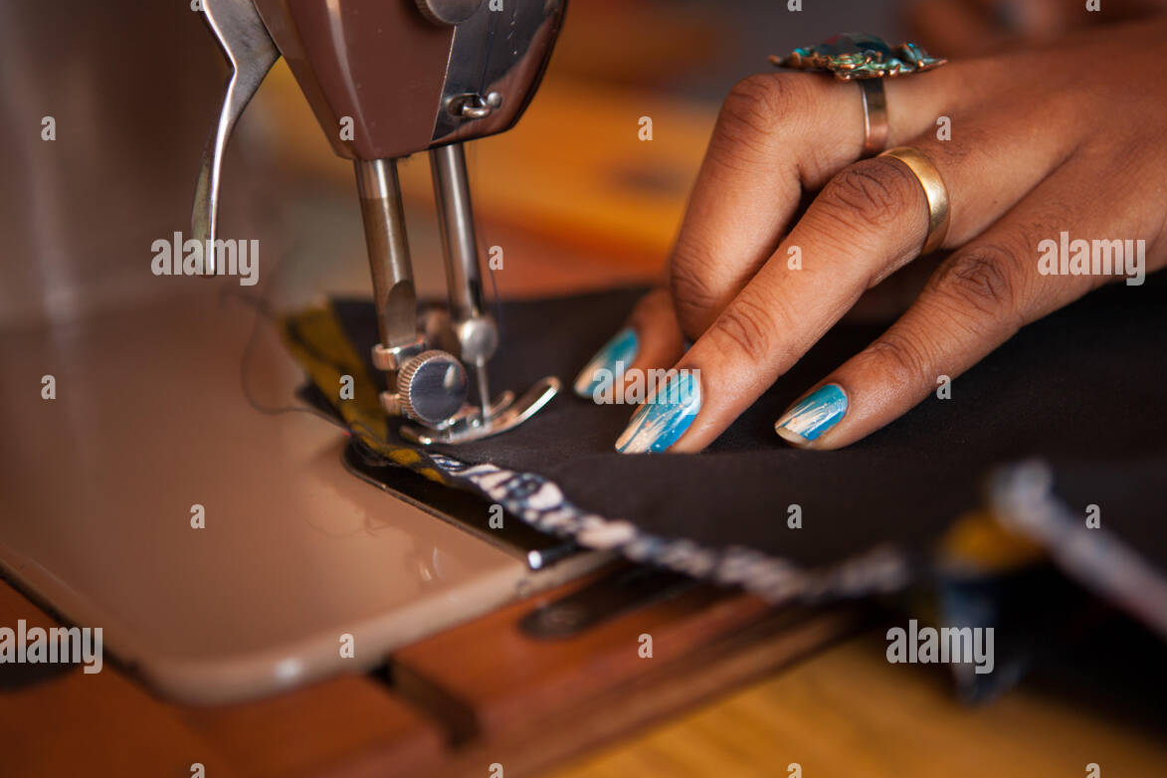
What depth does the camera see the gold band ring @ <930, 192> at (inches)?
Somewhere near 12.9 inches.
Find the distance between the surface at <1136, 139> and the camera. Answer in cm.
Approximately 34.1 centimetres.
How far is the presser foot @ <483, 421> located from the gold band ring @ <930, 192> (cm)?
Roughly 8.8 centimetres.
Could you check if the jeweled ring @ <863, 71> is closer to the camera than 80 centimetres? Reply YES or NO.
YES
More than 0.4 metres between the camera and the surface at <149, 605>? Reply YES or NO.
NO
